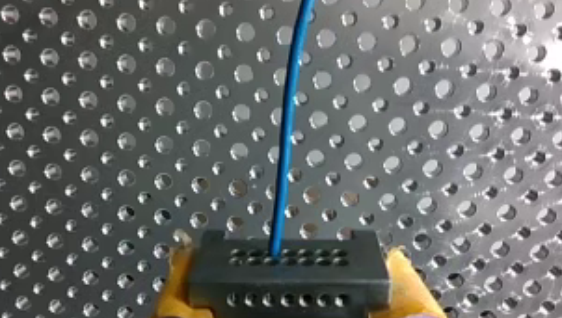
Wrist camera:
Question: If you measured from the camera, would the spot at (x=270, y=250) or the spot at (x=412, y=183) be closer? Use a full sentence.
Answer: Between the spot at (x=270, y=250) and the spot at (x=412, y=183), the one closer to the camera is the spot at (x=270, y=250).

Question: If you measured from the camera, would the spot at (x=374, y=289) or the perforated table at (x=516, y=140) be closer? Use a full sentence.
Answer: Between the spot at (x=374, y=289) and the perforated table at (x=516, y=140), the one closer to the camera is the spot at (x=374, y=289).

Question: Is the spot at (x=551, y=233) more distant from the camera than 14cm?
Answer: yes

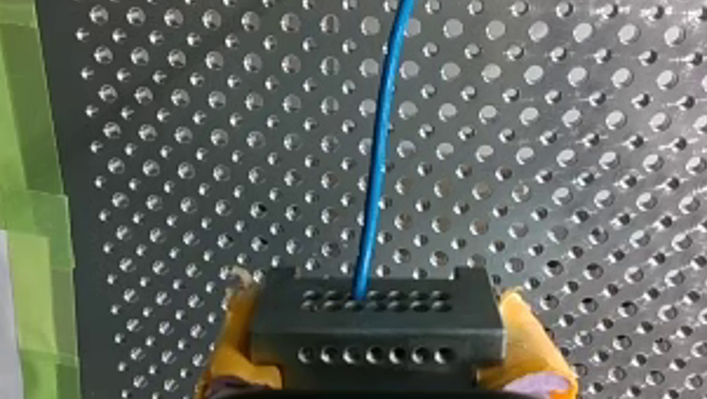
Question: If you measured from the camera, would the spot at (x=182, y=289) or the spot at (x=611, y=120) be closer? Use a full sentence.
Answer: Between the spot at (x=182, y=289) and the spot at (x=611, y=120), the one closer to the camera is the spot at (x=611, y=120).

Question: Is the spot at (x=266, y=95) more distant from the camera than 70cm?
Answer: no

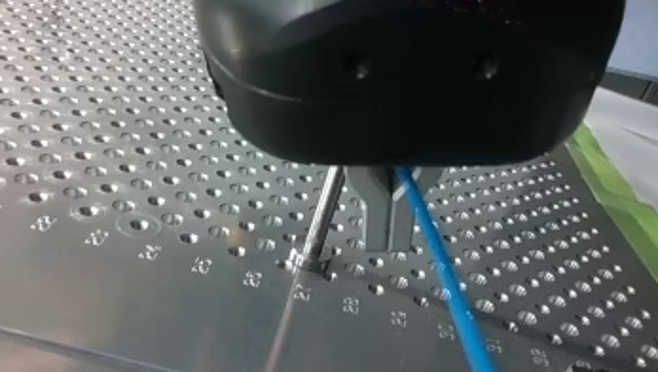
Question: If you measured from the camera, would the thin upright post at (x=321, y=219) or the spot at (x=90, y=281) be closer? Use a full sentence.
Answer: Between the thin upright post at (x=321, y=219) and the spot at (x=90, y=281), the one closer to the camera is the spot at (x=90, y=281).

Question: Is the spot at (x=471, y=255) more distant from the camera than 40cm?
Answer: no

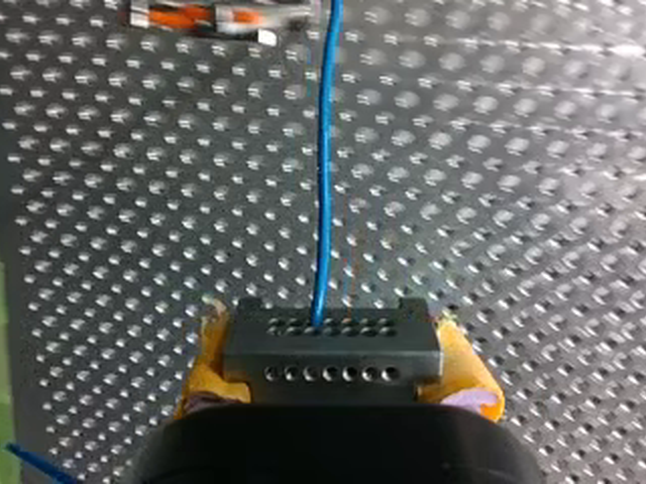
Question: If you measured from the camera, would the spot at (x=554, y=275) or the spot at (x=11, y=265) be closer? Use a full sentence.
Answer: Between the spot at (x=554, y=275) and the spot at (x=11, y=265), the one closer to the camera is the spot at (x=554, y=275).

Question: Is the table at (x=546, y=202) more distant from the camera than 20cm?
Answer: yes

